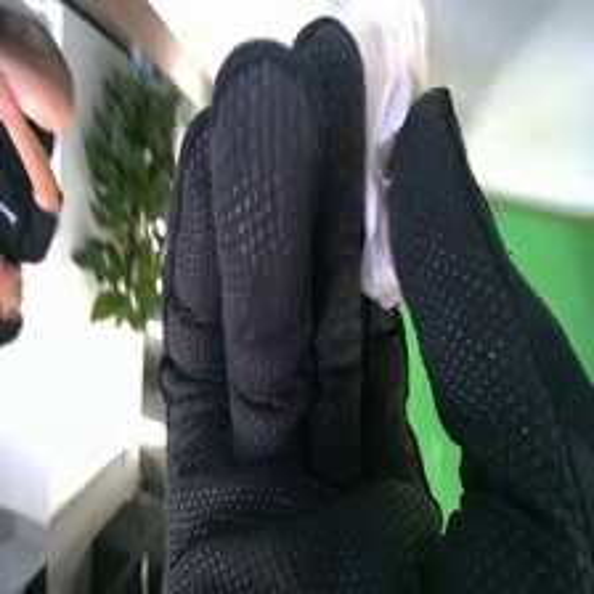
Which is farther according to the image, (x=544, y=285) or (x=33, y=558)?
(x=33, y=558)

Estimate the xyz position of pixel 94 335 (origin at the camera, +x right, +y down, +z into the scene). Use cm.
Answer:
(-179.0, 19.7, 258.4)

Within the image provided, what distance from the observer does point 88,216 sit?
2.46 meters

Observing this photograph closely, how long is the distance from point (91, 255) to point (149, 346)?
960 mm

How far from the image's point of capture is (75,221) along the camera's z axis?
235.7 centimetres

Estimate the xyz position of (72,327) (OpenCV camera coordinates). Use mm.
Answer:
(-1837, 147, 2401)

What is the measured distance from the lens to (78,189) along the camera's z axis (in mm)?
2363

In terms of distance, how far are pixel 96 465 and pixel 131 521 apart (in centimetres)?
42.3

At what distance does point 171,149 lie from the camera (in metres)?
2.59

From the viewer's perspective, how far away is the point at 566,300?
102.3cm

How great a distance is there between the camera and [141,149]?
2416 millimetres

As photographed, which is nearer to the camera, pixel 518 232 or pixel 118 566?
pixel 518 232

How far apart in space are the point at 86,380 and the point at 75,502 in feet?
1.91

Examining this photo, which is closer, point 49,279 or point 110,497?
point 49,279

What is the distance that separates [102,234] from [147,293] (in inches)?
17.43

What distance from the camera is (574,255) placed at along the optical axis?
1.01 meters

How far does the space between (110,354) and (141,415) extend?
0.61 meters

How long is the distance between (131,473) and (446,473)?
121.17 inches

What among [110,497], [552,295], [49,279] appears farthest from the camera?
[110,497]

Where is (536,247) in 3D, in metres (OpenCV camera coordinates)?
(0.830, -0.093, 1.039)

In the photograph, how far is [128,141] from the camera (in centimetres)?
236.3

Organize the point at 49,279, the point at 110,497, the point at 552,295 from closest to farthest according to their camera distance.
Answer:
the point at 552,295 < the point at 49,279 < the point at 110,497

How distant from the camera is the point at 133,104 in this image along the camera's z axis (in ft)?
7.77
